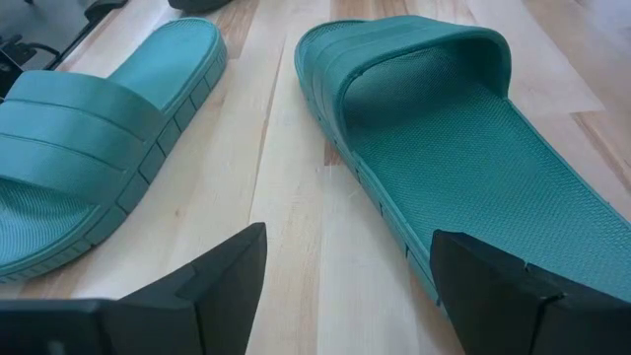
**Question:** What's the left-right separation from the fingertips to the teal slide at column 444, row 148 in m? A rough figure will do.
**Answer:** Right: 0.06 meters.

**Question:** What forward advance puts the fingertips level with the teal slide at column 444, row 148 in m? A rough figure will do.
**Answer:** 0.07 meters.

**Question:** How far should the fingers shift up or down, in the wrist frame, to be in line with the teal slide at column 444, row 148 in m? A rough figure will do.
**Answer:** Up: 0.01 meters.

